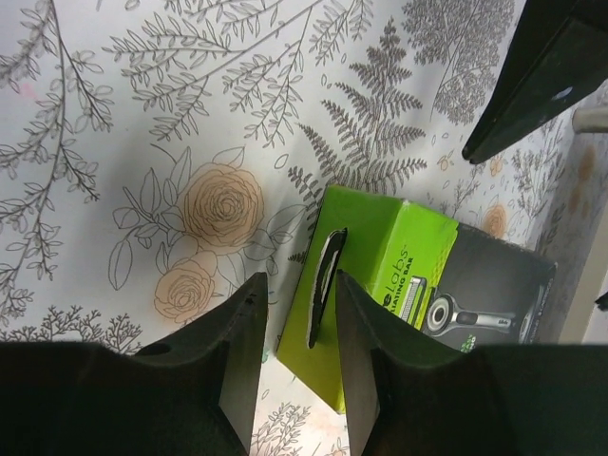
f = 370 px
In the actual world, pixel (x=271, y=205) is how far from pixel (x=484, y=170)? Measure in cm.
18.8 cm
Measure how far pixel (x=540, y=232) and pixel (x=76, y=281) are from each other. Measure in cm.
38.7 cm
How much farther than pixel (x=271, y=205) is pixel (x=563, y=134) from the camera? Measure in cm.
16.7 cm
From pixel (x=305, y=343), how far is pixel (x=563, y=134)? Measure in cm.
33.0 cm
